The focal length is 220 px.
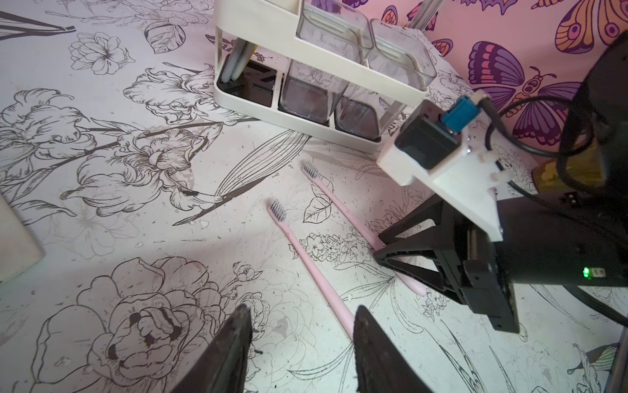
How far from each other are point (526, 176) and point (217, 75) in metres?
0.589

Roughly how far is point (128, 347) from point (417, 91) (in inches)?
12.29

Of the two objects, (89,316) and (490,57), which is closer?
(89,316)

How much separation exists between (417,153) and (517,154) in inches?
20.38

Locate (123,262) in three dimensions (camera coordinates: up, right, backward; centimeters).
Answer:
(-4.7, -13.1, -16.1)

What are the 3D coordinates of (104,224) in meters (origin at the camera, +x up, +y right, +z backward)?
(-0.023, -0.152, -0.167)

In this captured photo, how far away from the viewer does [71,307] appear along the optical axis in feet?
0.462

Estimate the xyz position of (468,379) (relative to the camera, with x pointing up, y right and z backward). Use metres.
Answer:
(-0.165, 0.156, -0.207)

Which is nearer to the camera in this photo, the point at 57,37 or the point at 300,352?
the point at 300,352

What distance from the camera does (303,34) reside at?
0.209m

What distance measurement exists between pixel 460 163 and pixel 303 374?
17.9 centimetres

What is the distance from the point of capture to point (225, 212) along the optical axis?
0.203 metres

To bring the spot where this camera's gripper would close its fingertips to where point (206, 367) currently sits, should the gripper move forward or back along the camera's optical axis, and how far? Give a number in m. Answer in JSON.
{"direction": "back", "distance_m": 0.033}

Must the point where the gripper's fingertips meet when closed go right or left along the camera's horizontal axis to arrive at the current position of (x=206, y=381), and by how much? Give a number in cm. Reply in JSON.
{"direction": "left", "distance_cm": 2.6}

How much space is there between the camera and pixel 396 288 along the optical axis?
22.6 centimetres

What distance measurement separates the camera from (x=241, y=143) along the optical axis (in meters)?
0.244

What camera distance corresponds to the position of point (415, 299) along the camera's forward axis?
227 millimetres

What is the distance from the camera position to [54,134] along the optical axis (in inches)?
7.27

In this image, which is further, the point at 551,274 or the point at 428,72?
the point at 428,72

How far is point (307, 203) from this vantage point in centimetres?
23.7

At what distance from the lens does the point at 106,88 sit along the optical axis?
220mm

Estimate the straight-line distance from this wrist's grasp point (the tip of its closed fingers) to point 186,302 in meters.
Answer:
0.112

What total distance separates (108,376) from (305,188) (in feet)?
0.644

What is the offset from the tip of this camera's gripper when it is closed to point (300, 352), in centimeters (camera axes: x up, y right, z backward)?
(-6.6, -0.2, -7.6)

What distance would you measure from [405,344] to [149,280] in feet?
0.727

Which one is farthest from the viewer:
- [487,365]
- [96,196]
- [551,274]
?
[487,365]

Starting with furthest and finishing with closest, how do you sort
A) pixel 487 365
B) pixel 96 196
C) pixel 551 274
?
pixel 487 365 > pixel 96 196 > pixel 551 274
